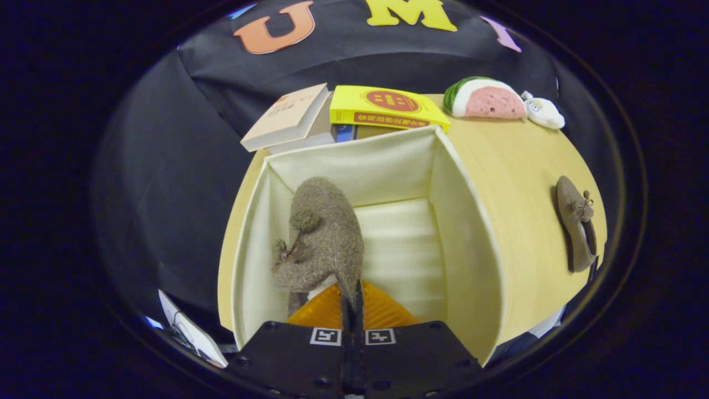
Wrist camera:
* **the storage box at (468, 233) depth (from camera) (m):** 0.13
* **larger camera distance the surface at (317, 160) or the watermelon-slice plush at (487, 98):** watermelon-slice plush at (487, 98)
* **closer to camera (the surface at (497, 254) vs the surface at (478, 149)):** surface at (497, 254)
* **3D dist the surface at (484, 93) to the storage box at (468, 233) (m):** 0.47
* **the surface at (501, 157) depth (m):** 0.29
